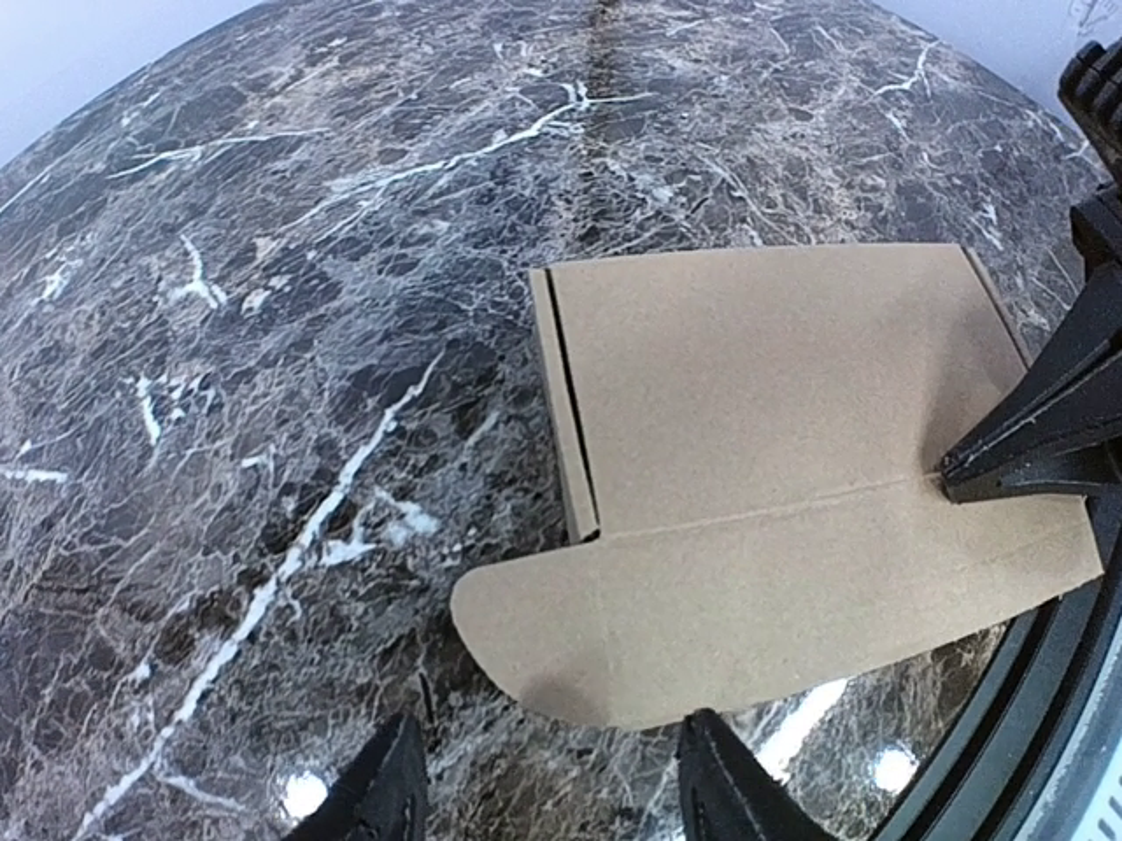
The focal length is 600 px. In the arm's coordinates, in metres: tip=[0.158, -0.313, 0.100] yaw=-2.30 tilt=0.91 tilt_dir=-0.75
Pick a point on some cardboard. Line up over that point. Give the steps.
Cardboard: at (761, 403)
Where the gripper would land: (554, 731)
Gap right in the image ≈ 0.062 m
Gap up in the image ≈ 0.087 m
Image right, in the arm's axes = (cos(yaw), sin(yaw)) = (cos(-2.30), sin(-2.30)) = (-0.666, -0.746)
Image up, in the arm's axes = (-sin(yaw), cos(yaw)) = (0.746, -0.666)
Move = gap right · image right + gap up · image up = 0.062 · (-0.666, -0.746) + 0.087 · (0.746, -0.666) = (0.024, -0.104) m
Goal = tip + move = (0.158, -0.313) + (0.024, -0.104) = (0.182, -0.417) m
Distance to move = √(0.024² + (-0.104)²) = 0.107 m
Lined up before moving (within 0.02 m)? 0.107 ≥ 0.02, so no
